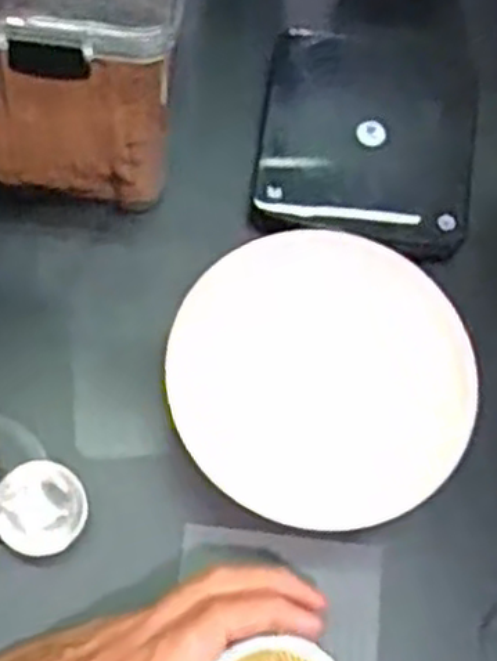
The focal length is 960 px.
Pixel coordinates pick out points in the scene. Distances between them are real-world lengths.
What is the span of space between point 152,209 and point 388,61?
0.557 feet

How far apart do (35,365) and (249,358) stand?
12.1 centimetres

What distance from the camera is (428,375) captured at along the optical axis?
0.457m

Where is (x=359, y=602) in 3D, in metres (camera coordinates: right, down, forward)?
(0.054, 0.133, 0.478)

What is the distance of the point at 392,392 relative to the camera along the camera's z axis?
45.6 centimetres

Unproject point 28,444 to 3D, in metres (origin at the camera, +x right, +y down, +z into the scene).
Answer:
(-0.114, 0.059, 0.490)

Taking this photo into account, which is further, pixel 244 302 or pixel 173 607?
pixel 244 302

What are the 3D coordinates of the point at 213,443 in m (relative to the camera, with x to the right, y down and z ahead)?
(-0.016, 0.052, 0.442)

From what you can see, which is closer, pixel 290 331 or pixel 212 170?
pixel 290 331

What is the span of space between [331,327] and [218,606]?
141mm

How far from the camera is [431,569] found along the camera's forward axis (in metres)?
0.491

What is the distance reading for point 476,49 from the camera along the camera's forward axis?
0.579 meters

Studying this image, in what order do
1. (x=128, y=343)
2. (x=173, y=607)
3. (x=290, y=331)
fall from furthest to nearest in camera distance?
(x=128, y=343)
(x=290, y=331)
(x=173, y=607)

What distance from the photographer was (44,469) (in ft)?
1.516

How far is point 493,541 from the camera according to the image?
0.506 m

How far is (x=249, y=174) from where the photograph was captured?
0.539 meters

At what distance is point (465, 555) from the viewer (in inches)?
19.66

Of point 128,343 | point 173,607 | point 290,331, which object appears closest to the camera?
point 173,607

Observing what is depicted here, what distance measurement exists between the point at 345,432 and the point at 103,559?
0.136 m

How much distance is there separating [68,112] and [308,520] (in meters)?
0.254

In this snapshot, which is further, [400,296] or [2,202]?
[2,202]

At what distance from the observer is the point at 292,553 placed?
1.568 ft

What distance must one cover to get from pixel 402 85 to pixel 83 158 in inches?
7.51
